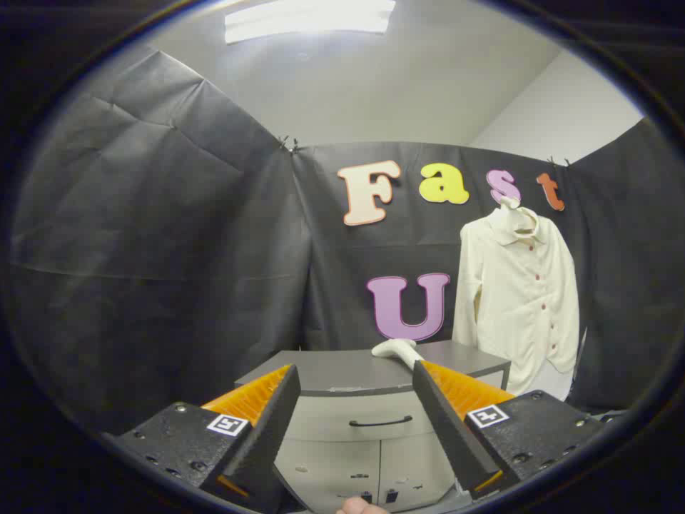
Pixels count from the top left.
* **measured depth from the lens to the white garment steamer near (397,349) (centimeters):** 45
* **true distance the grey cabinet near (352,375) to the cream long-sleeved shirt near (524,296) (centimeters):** 49
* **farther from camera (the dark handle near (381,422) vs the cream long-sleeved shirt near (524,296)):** cream long-sleeved shirt
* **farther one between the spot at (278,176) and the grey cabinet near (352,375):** spot at (278,176)
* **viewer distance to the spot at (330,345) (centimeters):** 76
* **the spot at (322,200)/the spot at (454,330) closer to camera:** spot at (454,330)
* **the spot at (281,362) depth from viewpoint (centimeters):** 50
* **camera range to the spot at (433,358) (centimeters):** 45
